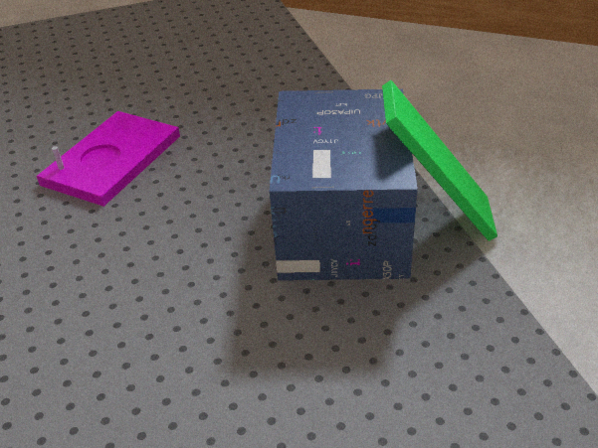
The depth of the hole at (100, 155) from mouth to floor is 0.3 centimeters.
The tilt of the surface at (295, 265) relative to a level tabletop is 90 degrees.
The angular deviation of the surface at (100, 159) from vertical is 90 degrees.
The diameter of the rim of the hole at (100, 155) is 3.1 centimeters.
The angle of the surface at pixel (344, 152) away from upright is 90 degrees.
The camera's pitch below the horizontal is 41 degrees.
